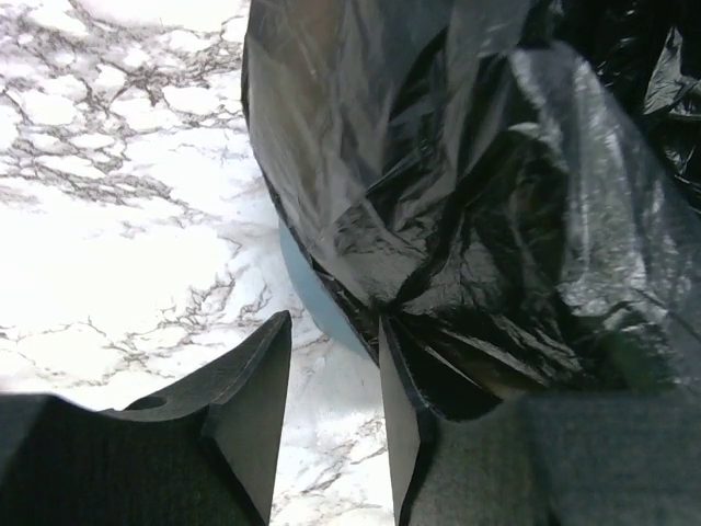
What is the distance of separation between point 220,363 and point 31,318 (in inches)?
9.61

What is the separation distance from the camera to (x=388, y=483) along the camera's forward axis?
32.6cm

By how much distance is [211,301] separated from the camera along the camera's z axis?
30.6 centimetres

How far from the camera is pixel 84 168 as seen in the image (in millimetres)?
293

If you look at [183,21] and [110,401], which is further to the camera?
[183,21]

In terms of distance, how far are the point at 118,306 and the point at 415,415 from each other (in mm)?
277

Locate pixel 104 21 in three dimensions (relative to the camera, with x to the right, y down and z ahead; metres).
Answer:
(-0.184, -0.182, 0.313)

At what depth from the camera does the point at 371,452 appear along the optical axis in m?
0.33

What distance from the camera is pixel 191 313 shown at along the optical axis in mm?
300

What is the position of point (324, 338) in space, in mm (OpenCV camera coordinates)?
(-22, 53, 328)

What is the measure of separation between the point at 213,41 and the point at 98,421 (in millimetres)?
366

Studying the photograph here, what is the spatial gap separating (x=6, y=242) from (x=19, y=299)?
0.124 ft

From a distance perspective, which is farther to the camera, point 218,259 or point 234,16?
point 234,16

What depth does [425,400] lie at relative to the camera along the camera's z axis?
2.96 inches

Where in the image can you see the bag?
(461, 220)

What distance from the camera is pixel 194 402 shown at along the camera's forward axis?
74mm

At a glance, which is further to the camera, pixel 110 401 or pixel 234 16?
pixel 234 16

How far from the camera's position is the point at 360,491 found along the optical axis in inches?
12.54
